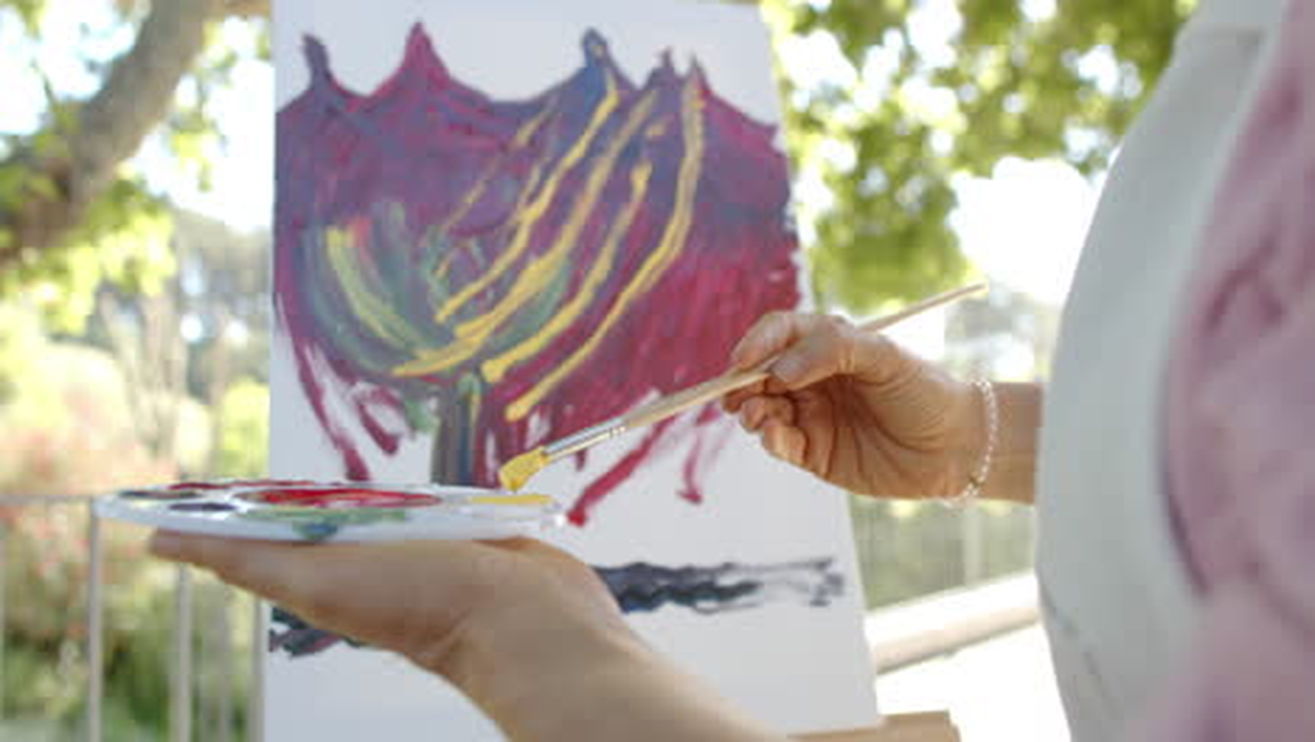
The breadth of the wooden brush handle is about 0.3 inches.
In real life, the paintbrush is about 8.7 inches long.
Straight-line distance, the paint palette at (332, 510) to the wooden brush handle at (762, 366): 9.2 inches.
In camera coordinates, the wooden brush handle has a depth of 28.1 inches.
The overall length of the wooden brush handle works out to 6.3 inches.
